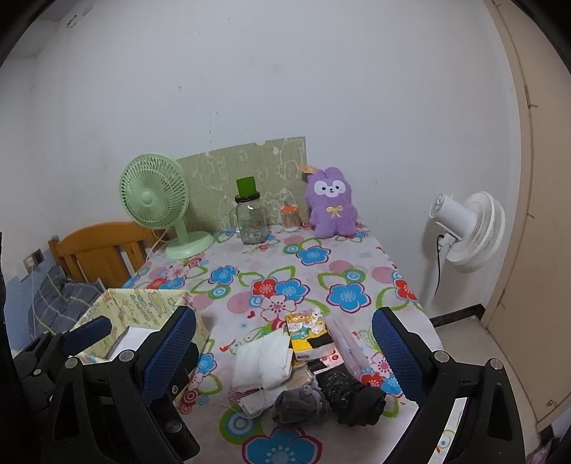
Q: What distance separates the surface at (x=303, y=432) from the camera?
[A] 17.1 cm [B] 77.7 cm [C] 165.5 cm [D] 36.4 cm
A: A
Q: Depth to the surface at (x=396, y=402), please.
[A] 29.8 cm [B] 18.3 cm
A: B
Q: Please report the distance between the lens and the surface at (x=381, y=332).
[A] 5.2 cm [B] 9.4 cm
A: B
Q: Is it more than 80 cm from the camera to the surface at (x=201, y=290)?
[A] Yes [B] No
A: B
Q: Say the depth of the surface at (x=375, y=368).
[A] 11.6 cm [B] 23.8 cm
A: B
